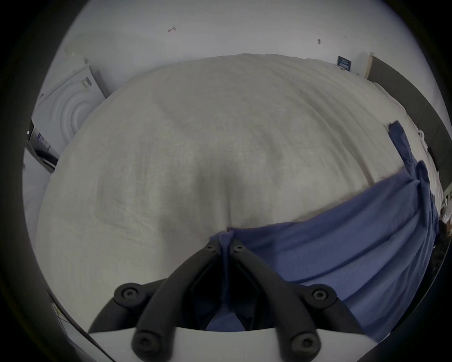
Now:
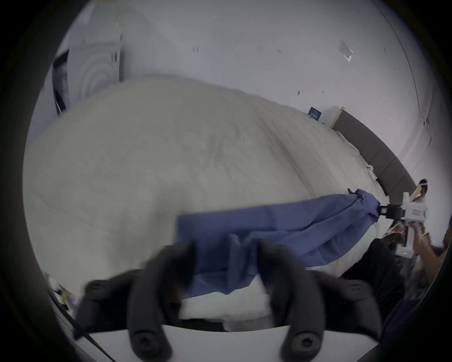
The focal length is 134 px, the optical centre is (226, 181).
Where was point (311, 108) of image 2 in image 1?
[339, 57]
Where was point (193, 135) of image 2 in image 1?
[167, 208]
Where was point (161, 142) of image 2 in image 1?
[119, 248]
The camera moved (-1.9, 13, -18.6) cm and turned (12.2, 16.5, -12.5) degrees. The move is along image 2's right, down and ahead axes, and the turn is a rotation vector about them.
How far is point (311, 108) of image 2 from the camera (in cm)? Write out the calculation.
Match in image 1: (339, 57)
Lens distortion: too large to triangulate
Estimated depth ≈ 109.1 cm
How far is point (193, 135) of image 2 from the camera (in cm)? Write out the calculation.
Match in image 1: (167, 208)
Lens distortion: small
With the camera's turn undone = (167, 208) rotated by (-12.2, -16.5, 12.5) degrees = (96, 226)
Parallax in x = 96 - 193 = -97 px
Pixels from centre = 96 - 226 = -130 px
Depth = (focal length × move right - pixels from centre × move ahead) / parallax = (134 × (-1.9) - (-130) × (-18.6)) / (-97) = (-254.6 - 2418) / (-97) = -2672.6 / (-97) = 27.6 cm
